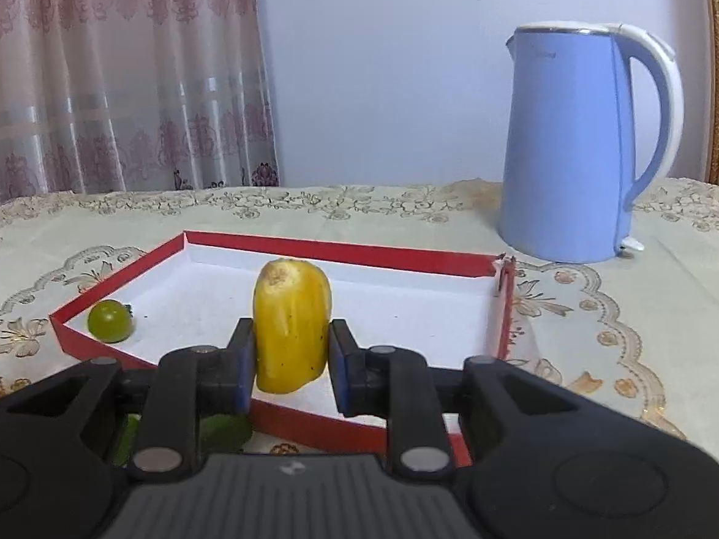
Left/right direction to push the blue electric kettle seen at <572, 187> to the yellow pepper-like fruit seen at <293, 297>: left.
The yellow pepper-like fruit seen at <293, 297> sits, compared with the green lime seen at <109, 320>, to the right in the photo.
toward the yellow pepper-like fruit seen at <293, 297>, the camera-relative depth direction for the green lime seen at <109, 320>: closer
In this shot, the vertical image direction of the green lime seen at <109, 320> with respect to the blue electric kettle seen at <572, 187> is down.
